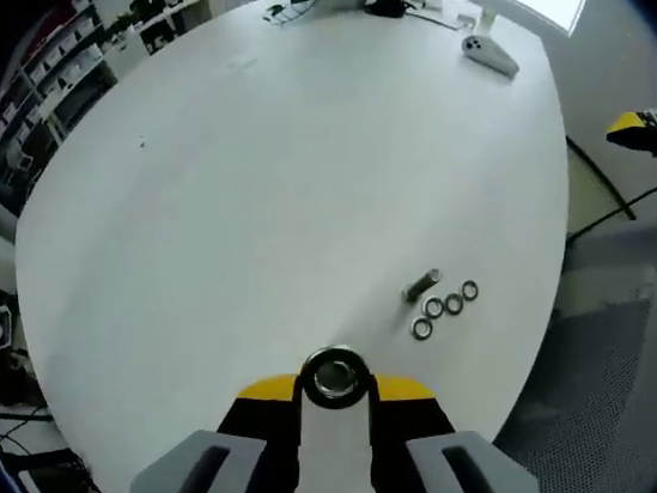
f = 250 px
Pixel 207,128 sits 30 cm from the camera.
In this image, the depth of pixel 287,91 is roughly 32 cm.
Looking through the camera, the upright threaded stud at 420,286 is about 17 cm away.
Checking pixel 365,85 against pixel 537,304, the farther from the camera turns out to be pixel 365,85.
Along the camera's viewing axis, pixel 365,260 is 22 cm out.
The distance from the camera to pixel 358,90 comes out to 31 cm.
The estimated depth of pixel 357,242 from the camera is 23 cm.
